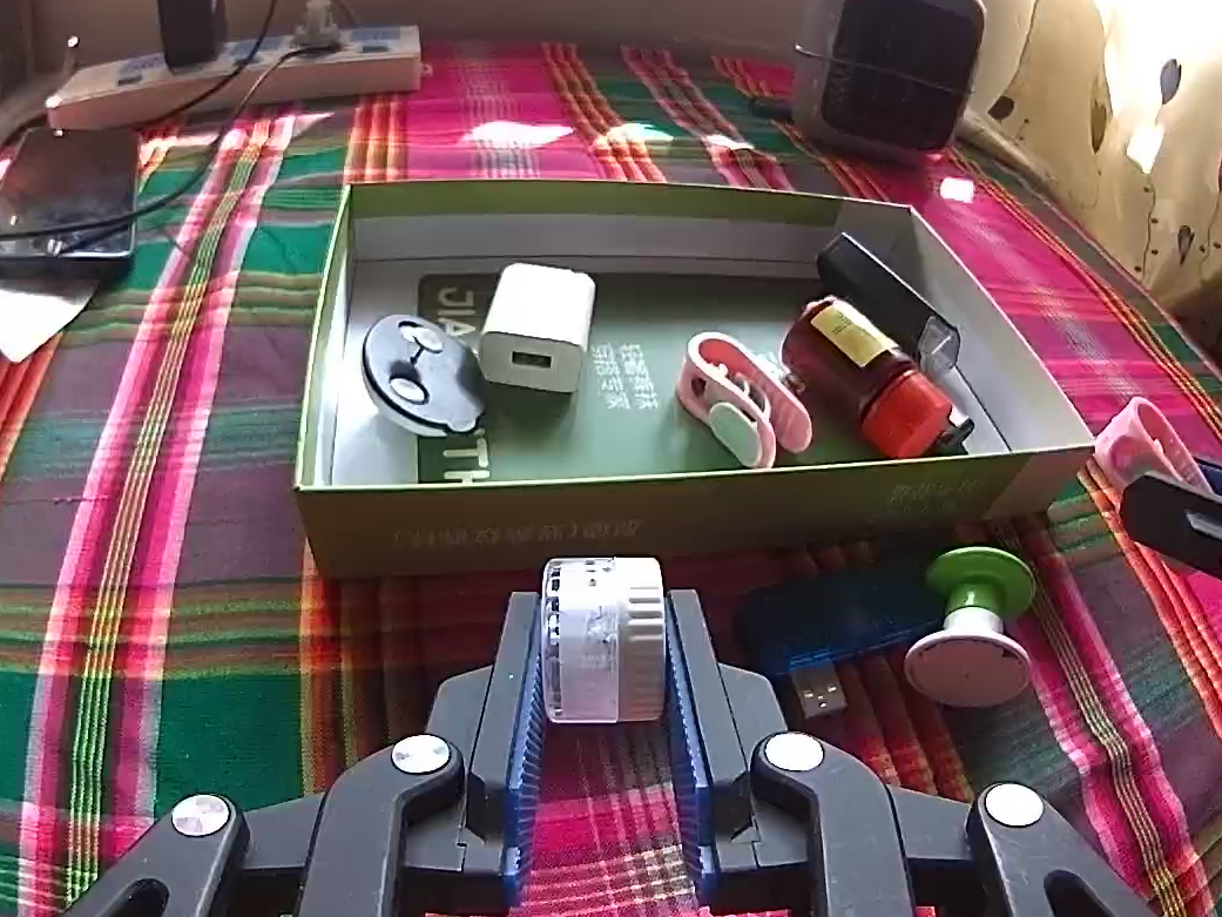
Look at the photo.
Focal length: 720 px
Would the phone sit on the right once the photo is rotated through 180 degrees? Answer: Yes
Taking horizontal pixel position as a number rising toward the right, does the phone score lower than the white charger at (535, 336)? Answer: Yes
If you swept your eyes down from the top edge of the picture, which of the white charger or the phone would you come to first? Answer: The phone
